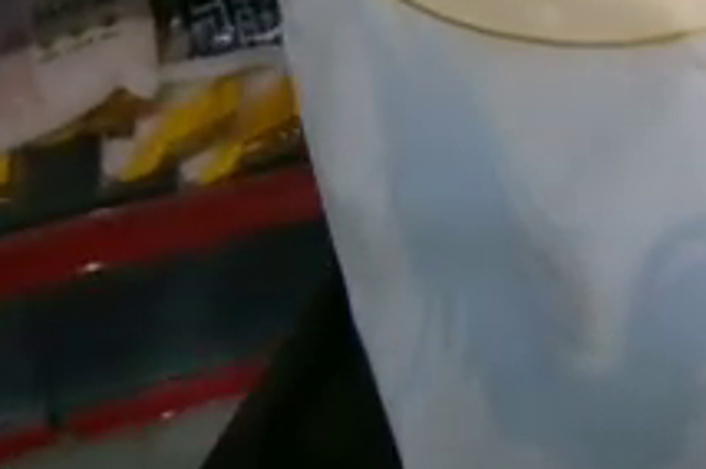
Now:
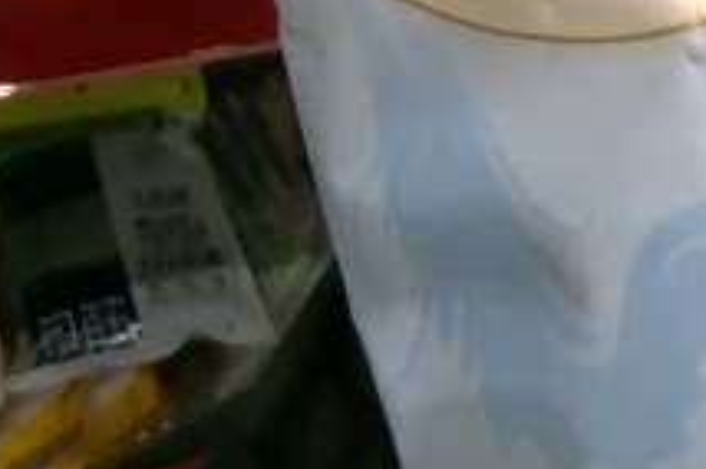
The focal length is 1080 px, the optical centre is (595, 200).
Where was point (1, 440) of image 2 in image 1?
[160, 120]
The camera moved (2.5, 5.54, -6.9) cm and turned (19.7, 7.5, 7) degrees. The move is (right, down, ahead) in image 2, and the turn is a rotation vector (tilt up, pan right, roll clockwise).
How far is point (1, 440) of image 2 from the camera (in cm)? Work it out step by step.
Match in image 1: (160, 120)
Lens distortion: small
Without the rotation = (160, 120) rotated by (-19.7, -7.5, -7) degrees = (-23, 577)
Parallax in y = 577 − 440 = 137 px
Pixels from centre = 577 − 200 = 377 px
Depth = (focal length × move down − pixels from centre × move ahead) / parallax = (1080 × 5.54 − 377 × (-6.9)) / 137 = (5983.2 − (-2601.3)) / 137 = 8584.5 / 137 = 62.7 cm
